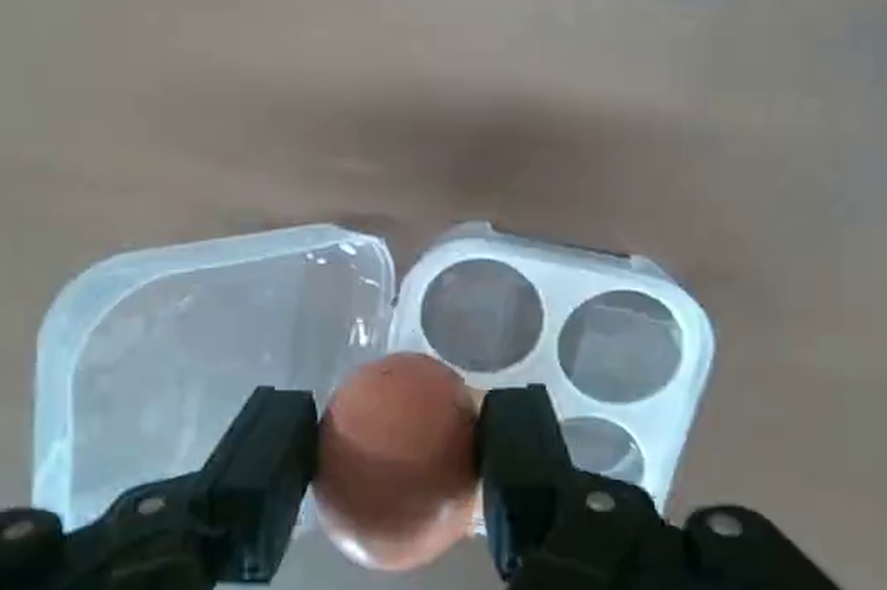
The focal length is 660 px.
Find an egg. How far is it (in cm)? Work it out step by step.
Location: (397, 475)
Endpoints: (385, 570), (410, 353)
Span in the image = √((410 - 385)² + (570 - 353)²) = 218 px
Physical span ≈ 4.1 cm
Distance from the camera = focal length × physical span / span in the image = 660 × 4.1 / 218 = 12.4 cm
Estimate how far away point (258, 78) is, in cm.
23.7
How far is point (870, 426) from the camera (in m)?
0.246
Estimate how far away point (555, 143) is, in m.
0.233
